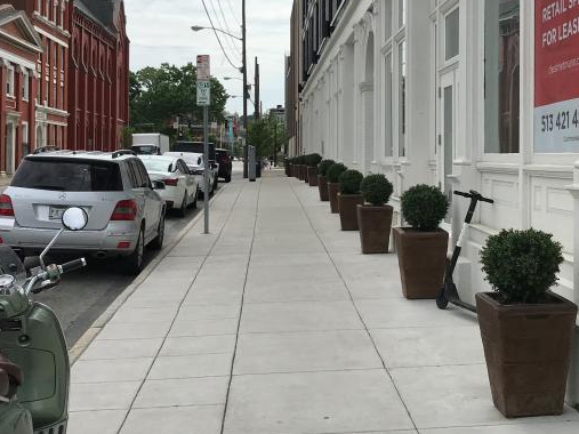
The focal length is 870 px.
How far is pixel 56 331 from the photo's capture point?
4.18 metres

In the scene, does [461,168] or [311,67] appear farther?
[311,67]

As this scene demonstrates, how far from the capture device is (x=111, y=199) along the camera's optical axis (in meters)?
11.7

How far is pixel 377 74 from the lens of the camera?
1733 centimetres

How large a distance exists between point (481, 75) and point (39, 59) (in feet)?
199

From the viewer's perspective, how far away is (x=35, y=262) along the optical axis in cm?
437

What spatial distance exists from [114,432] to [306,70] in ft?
139

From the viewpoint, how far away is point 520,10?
295 inches

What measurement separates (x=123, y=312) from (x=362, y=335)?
9.07 ft

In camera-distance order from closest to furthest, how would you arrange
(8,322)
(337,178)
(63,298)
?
1. (8,322)
2. (63,298)
3. (337,178)

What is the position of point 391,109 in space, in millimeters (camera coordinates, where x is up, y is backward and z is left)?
(2025, -16177, -1910)

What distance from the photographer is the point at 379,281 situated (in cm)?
1052

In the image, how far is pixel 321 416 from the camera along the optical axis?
553 cm

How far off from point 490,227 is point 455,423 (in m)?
3.75

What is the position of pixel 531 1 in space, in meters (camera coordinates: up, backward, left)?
(1.81, -7.10, -2.04)

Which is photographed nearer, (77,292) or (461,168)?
(461,168)

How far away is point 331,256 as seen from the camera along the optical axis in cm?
1279

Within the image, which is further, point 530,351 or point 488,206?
point 488,206

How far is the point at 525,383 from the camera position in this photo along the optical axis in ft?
17.2

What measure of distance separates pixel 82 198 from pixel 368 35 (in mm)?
10130

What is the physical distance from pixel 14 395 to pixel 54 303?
21.8 feet

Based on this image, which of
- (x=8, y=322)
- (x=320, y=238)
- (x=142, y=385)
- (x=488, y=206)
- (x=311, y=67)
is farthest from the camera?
(x=311, y=67)

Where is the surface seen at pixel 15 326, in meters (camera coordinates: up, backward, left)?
(-0.48, -4.06, 1.21)
